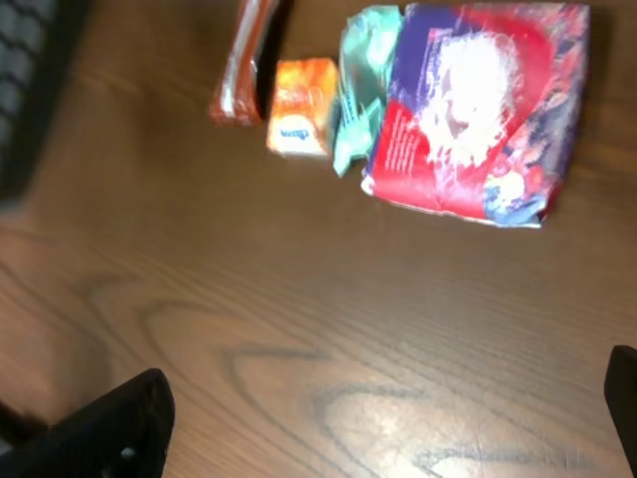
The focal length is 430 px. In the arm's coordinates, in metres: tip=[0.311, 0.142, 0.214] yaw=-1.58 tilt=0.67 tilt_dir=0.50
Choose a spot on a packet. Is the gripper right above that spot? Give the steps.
Packet: pixel (304, 112)
Spot straight below the gripper: (490, 333)
Error right in the picture ≈ -0.129 m
Error up in the picture ≈ 0.164 m
Picture right, in the arm's axes = (cos(yaw), sin(yaw)) = (cos(-1.58), sin(-1.58)) = (-0.009, -1.000)
Picture up, in the arm's axes = (-sin(yaw), cos(yaw)) = (1.000, -0.009)
Move = error right · picture right + error up · picture up = -0.129 · (-0.009, -1.000) + 0.164 · (1.000, -0.009) = (0.165, 0.128) m
New position = tip + move = (0.311, 0.142) + (0.165, 0.128) = (0.476, 0.270) m
Length of the move = √(0.165² + 0.128²) = 0.209 m
Lined up (within 0.02 m)? 0.209 ≥ 0.02, so no
